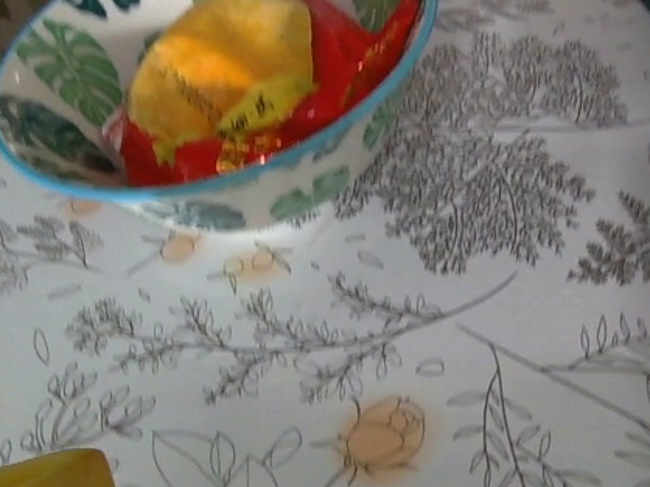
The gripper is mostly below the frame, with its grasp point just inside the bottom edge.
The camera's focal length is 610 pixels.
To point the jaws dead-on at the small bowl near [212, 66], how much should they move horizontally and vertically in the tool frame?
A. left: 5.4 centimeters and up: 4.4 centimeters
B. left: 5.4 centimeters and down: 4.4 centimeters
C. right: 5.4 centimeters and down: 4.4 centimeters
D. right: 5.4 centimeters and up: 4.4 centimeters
A.

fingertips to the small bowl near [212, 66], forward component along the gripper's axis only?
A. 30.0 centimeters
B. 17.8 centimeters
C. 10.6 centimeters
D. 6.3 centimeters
C.

